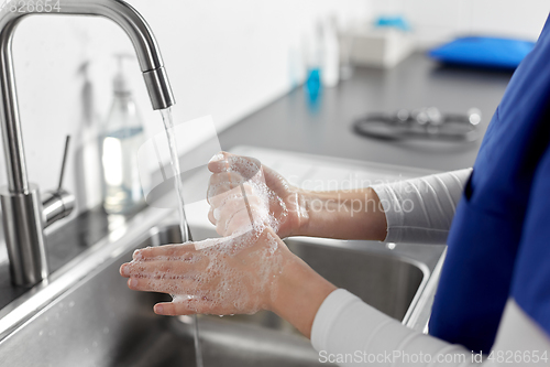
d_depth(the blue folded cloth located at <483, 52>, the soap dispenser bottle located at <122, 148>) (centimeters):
62
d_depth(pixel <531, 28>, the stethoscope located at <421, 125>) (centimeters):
49
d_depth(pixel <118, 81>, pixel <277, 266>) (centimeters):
24
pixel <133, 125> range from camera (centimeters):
117
